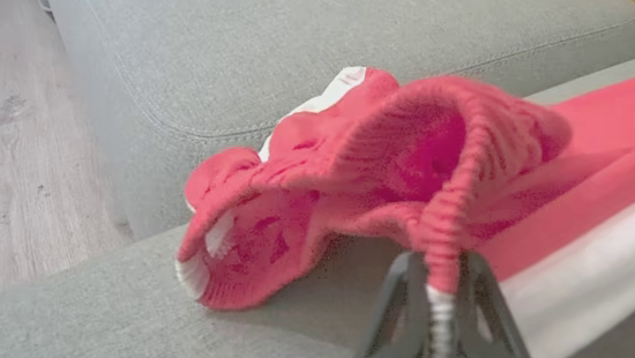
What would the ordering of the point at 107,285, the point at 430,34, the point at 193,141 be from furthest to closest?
the point at 430,34 → the point at 193,141 → the point at 107,285

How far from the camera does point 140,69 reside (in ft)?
1.785

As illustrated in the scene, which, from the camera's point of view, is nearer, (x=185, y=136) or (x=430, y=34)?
(x=185, y=136)

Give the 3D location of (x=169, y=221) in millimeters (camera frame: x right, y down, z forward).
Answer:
(-112, 34, 470)

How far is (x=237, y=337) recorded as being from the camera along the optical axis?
0.210m

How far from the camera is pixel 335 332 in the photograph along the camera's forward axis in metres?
0.203

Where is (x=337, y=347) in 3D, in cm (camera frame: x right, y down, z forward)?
(0.7, 5.9, 19.7)

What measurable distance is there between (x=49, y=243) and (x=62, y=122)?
392 millimetres

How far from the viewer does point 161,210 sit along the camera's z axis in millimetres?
478

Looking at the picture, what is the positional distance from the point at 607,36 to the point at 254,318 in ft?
1.636

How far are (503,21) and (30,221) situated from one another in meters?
0.787

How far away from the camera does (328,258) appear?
0.783ft

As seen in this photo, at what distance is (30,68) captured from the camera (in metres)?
1.506

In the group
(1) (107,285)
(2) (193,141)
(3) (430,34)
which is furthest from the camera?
(3) (430,34)

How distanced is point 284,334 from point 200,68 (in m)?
0.338

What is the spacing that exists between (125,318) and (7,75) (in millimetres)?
1427

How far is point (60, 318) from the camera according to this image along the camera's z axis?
0.241 metres

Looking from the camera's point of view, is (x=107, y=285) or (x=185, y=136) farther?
(x=185, y=136)

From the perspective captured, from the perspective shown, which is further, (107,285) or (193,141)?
(193,141)

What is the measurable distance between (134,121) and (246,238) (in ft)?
1.053

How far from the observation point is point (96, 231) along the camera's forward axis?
0.930 metres

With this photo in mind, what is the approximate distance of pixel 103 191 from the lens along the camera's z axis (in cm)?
101.8

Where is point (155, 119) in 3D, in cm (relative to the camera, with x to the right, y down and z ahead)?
(-12.3, -4.5, 48.4)
